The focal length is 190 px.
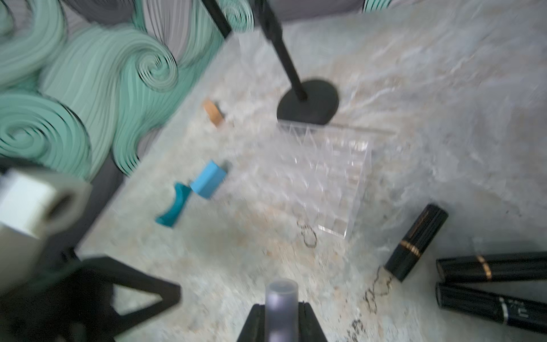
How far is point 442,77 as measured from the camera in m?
0.242

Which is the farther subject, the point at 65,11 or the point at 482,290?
the point at 65,11

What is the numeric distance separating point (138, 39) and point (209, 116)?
0.962ft

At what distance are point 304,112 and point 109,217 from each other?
1.706 feet

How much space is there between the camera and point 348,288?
0.696ft

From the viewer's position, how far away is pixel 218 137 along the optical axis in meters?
0.382

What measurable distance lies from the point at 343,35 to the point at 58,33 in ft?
1.775

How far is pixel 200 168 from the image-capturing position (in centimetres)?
37.5

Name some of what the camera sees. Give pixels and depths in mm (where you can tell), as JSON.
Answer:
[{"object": "pale lavender lipstick", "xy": [281, 298]}, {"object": "clear organizer", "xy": [325, 177]}, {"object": "blue block", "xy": [208, 178], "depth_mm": 320}]

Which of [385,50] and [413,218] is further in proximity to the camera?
[385,50]

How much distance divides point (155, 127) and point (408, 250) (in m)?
0.606

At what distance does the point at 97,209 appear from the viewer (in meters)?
0.472

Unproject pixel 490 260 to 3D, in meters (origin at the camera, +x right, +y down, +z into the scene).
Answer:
(0.180, 0.073, 0.163)

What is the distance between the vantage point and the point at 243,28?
48.1cm

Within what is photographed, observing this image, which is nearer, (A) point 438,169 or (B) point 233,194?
(A) point 438,169

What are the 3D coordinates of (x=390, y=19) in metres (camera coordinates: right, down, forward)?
(0.176, -0.219, 0.301)

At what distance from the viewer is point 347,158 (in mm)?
258

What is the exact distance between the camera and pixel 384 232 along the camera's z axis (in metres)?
0.215
